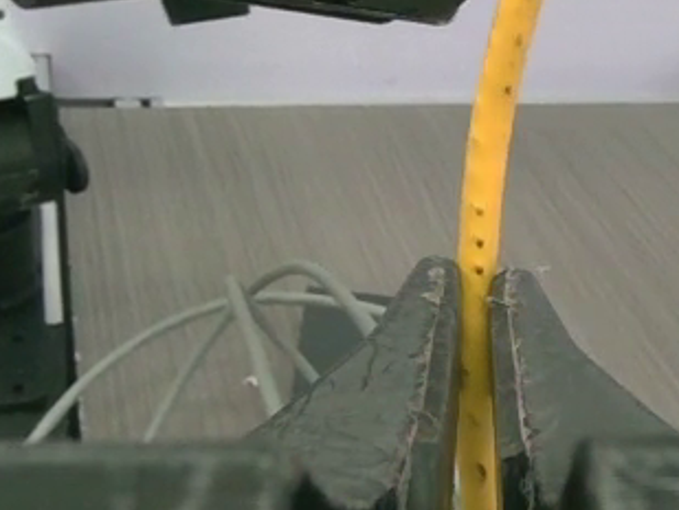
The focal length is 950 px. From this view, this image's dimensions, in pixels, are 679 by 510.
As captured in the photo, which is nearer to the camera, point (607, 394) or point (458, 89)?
point (607, 394)

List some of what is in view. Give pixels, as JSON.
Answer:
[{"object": "thin yellow cable", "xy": [508, 75]}]

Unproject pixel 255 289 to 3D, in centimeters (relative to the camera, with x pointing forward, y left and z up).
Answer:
(64.3, 5.2, -2.1)

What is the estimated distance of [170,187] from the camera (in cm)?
74.2

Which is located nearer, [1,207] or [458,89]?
[1,207]

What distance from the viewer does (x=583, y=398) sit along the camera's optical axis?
88mm

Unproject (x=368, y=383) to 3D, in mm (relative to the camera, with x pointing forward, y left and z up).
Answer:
(95, -3, -12)

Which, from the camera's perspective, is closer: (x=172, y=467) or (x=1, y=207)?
(x=172, y=467)

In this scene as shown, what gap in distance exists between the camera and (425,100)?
915mm

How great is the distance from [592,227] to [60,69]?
0.485 meters

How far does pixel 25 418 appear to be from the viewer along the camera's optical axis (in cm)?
55.3

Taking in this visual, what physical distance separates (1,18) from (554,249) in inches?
16.74

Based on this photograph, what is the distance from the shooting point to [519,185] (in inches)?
31.46

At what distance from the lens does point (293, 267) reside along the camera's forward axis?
64.1 cm

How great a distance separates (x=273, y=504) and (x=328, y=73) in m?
0.909

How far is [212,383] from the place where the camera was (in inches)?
23.32

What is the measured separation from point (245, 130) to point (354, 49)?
165 mm

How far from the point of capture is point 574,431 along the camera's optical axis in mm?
80
